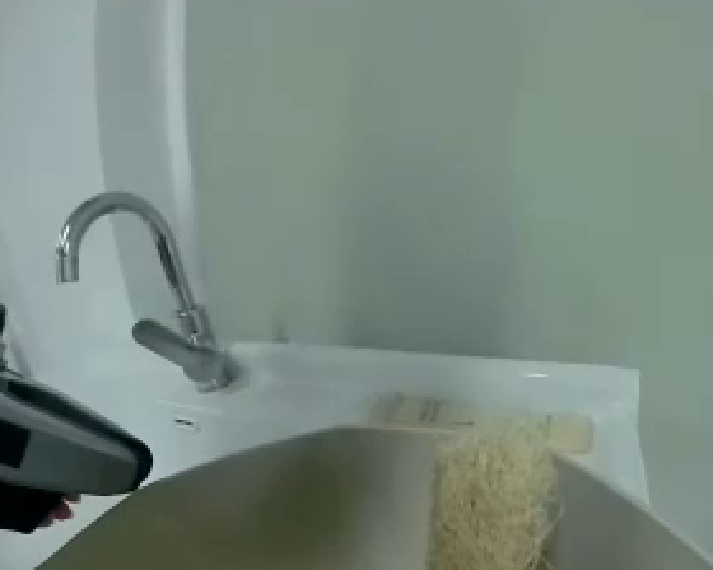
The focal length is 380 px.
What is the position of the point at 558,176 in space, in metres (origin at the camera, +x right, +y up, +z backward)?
(0.232, 0.141, -0.426)

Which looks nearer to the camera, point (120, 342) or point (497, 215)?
point (497, 215)

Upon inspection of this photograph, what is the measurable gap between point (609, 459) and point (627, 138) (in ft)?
1.19

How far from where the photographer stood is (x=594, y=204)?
408 millimetres

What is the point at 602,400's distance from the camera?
0.29 m

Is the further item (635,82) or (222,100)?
(222,100)

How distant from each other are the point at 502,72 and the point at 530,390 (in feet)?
1.25

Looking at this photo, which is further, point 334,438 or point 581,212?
point 581,212

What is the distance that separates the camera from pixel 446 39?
0.47m

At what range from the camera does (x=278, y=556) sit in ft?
0.66

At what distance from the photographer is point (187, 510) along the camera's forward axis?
193 millimetres

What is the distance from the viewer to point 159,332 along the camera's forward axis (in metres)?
0.41

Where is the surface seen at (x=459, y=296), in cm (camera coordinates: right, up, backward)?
(14.0, -1.3, -52.4)

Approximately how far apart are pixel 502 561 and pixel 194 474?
183 millimetres

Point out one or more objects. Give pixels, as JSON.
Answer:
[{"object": "sponge", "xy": [482, 515]}]

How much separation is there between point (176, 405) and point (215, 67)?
547 millimetres

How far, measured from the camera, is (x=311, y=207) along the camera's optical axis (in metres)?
0.62

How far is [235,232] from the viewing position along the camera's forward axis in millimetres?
717
